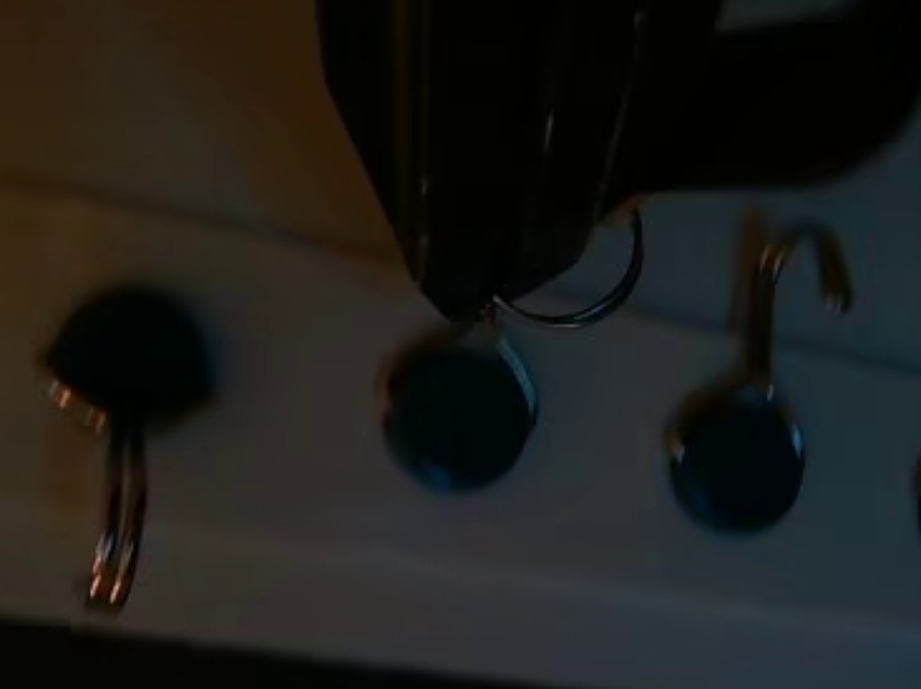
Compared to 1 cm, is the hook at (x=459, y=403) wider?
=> yep
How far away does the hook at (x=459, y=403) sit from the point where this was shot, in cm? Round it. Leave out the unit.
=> 15
